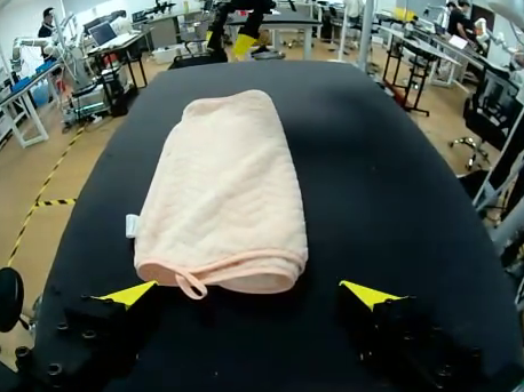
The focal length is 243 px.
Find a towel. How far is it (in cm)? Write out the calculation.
Pixel: (222, 196)
Edges: (143, 206), (299, 187)
Apparent size = sqrt((299 - 143)^2 + (206 - 187)^2) = 157 px
Physical size: about 19.0 cm
Depth = focal length * physical size / apparent size = 243 * 19.0 / 157 = 29.4 cm
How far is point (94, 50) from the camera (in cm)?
150.5
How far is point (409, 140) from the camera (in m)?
0.401
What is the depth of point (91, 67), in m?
1.954
